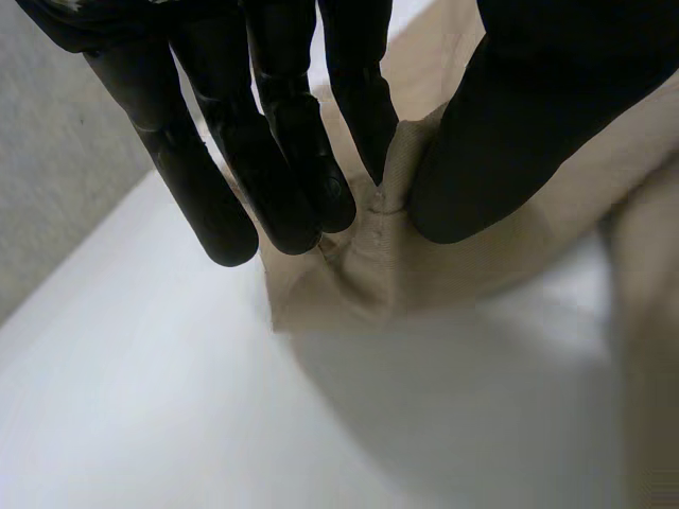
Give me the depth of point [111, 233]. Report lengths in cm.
About 50.3 centimeters from the camera.
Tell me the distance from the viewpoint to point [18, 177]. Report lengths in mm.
Point [18, 177] sits about 502 millimeters away.
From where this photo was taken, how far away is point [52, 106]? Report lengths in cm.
About 49.8 centimeters from the camera.
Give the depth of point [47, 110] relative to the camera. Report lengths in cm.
49.7 centimeters, roughly.
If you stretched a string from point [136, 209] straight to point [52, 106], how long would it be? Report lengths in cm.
Best guess: 15.7 centimeters.
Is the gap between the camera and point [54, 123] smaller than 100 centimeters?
Yes
